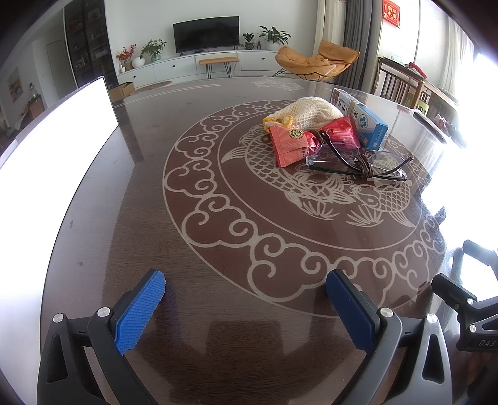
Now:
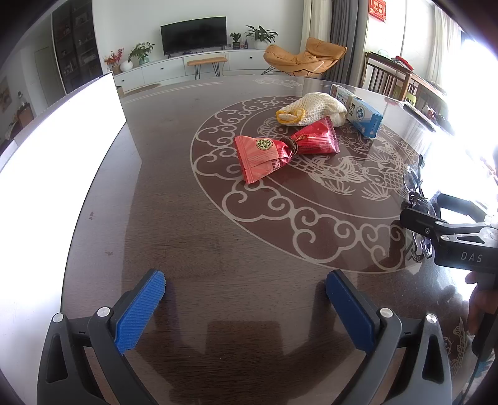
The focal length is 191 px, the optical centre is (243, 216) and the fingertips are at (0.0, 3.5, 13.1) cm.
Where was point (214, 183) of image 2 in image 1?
[180, 201]
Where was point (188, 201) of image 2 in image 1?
[151, 219]
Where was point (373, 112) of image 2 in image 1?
[377, 121]
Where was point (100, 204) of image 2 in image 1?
[80, 214]
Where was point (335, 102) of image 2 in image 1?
[329, 107]
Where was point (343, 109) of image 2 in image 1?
[339, 116]
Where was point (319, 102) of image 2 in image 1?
[311, 108]
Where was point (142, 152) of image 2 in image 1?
[124, 160]
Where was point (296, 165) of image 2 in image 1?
[272, 182]
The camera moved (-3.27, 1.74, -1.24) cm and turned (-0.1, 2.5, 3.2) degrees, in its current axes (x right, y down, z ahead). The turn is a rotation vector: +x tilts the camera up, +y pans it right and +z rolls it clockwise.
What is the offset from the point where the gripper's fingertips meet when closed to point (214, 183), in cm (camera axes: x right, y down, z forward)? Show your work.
In image 1: (180, 201)
Lens distortion: small
With the camera's turn undone = (180, 201) rotated by (0.1, -2.5, -3.2) degrees = (170, 204)
Parallax in x = 170 − 214 = -44 px
Pixels from centre = 170 − 243 = -73 px
Depth = (focal length × move right − pixels from centre × move ahead) / parallax = (191 × (-3.27) − (-73) × (-1.24)) / (-44) = (-624.57 − 90.52) / (-44) = -715.09 / (-44) = 16.3 cm
Right of the camera = (x − centre x) × depth / focal length = (214 − 243) × 16.3 / 191 = -2.5 cm
Down from the camera = (y − centre y) × depth / focal length = (183 − 216) × 16.3 / 191 = -2.8 cm
From the fingertips = (right, down, depth) − fingertips = (-2.5, -2.8, 16.3) − (0.0, 3.5, 13.1) = (-2.5, -6.3, 3.2) cm
Would the fingertips close on that exact spot? no
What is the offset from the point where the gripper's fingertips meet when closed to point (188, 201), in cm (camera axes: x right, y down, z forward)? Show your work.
In image 1: (151, 219)
Lens distortion: too large to triangulate
Depth by eye ≈ 14.3 cm
Right of the camera ≈ -4.3 cm
Down from the camera ≈ -1.1 cm
From the fingertips = (right, down, depth) − fingertips = (-4.3, -1.1, 14.3) − (0.0, 3.5, 13.1) = (-4.3, -4.6, 1.2) cm
Would the fingertips close on that exact spot? no
